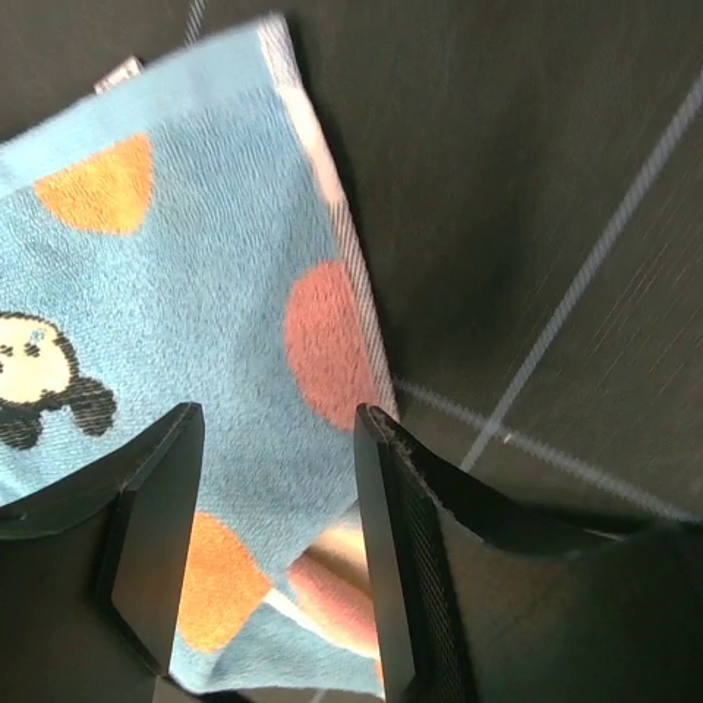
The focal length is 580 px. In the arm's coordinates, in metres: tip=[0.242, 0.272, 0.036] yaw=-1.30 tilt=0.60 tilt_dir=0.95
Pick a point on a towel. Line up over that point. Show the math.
Towel: pixel (148, 255)
Going straight down, the gripper lands at: (300, 391)
Error right in the image ≈ -0.048 m
Error up in the image ≈ 0.034 m
Image right, in the arm's axes = (cos(yaw), sin(yaw)) = (cos(-1.30), sin(-1.30)) = (0.267, -0.964)
Image up, in the arm's axes = (-sin(yaw), cos(yaw)) = (0.964, 0.267)
Move = error right × image right + error up × image up = -0.048 × (0.267, -0.964) + 0.034 × (0.964, 0.267) = (0.020, 0.055) m
New position = tip + move = (0.242, 0.272) + (0.020, 0.055) = (0.262, 0.327) m
Length of the move = √(0.020² + 0.055²) = 0.059 m
Already lined up (within 0.02 m)? 0.059 ≥ 0.02, so no
